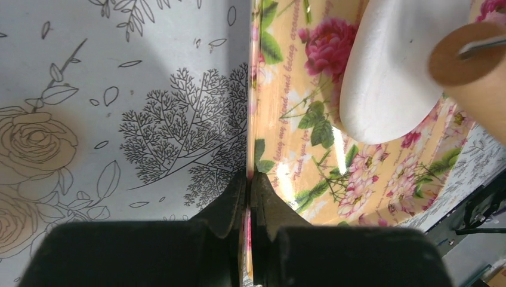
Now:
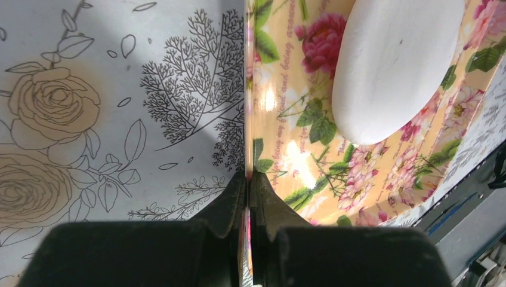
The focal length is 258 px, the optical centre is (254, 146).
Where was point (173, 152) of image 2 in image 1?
[145, 192]
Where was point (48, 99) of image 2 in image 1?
[26, 139]
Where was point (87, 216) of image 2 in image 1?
hidden
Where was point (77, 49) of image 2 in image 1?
[61, 97]
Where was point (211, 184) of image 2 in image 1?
hidden
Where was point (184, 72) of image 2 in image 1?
[163, 121]
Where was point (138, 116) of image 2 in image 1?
[114, 158]
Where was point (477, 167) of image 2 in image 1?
[448, 215]
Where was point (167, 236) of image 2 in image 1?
on the gripper
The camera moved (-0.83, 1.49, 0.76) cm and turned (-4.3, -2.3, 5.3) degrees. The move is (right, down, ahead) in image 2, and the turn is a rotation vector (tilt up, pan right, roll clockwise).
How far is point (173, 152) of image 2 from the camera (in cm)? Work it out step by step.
Same point in image 1: (145, 192)
Lens distortion: small
Corrected for the turn = (145, 192) rotated by (4.3, 2.3, -5.3) degrees = (162, 181)
Parallax in y = 181 - 152 = 29 px
Pixels from centre = 181 - 146 = 35 px
Depth = (focal length * move down - pixels from centre * move ahead) / parallax = (258 * 1.49 - 35 * 0.76) / 29 = (384.42 - 26.6) / 29 = 357.82 / 29 = 12.3 cm
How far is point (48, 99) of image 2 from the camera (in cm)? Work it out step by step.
Same point in image 1: (26, 139)
Lens distortion: small
Corrected for the turn = (26, 139) rotated by (4.3, 2.3, -5.3) degrees = (43, 140)
Parallax in y = 140 - 99 = 41 px
Pixels from centre = 140 - 146 = -6 px
Depth = (focal length * move down - pixels from centre * move ahead) / parallax = (258 * 1.49 - (-6) * 0.76) / 41 = (384.42 - (-4.56)) / 41 = 388.98 / 41 = 9.5 cm
